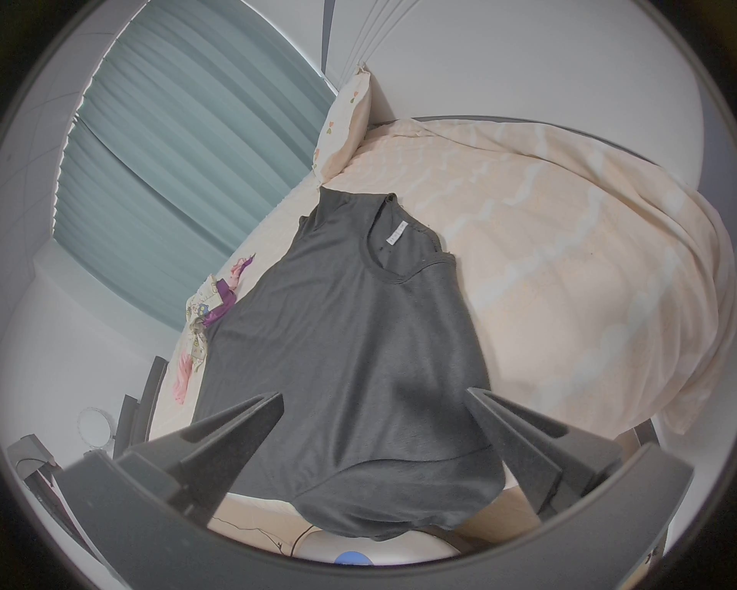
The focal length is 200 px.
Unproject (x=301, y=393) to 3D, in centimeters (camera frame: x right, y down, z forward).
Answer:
(-6.6, 9.8, 18.3)

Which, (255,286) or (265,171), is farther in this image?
(265,171)

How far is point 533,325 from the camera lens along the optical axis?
3.93 inches

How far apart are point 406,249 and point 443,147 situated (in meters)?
0.254

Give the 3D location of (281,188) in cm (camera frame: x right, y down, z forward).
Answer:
(-70.5, -88.1, 143.5)

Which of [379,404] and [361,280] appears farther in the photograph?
[361,280]

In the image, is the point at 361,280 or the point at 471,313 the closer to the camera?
the point at 471,313

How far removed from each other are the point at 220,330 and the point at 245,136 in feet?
4.963

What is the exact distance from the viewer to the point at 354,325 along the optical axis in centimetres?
18.7

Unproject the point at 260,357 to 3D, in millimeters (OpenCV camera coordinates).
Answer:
(-163, 94, 273)

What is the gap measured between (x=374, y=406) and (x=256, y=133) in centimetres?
180.5

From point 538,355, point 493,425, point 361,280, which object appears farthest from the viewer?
point 361,280

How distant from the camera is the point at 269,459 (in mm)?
159

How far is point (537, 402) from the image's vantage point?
0.263 feet

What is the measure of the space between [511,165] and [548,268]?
0.151m

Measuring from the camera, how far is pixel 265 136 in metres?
1.136

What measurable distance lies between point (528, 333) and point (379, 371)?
4.21 inches

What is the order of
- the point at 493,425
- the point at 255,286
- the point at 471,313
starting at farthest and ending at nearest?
1. the point at 255,286
2. the point at 471,313
3. the point at 493,425

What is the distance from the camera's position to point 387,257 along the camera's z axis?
8.38 inches

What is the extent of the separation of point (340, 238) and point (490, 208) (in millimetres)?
218

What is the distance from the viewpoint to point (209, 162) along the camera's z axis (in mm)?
1113

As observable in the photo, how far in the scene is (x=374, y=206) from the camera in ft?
0.971

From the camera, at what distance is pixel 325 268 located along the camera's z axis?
0.955ft
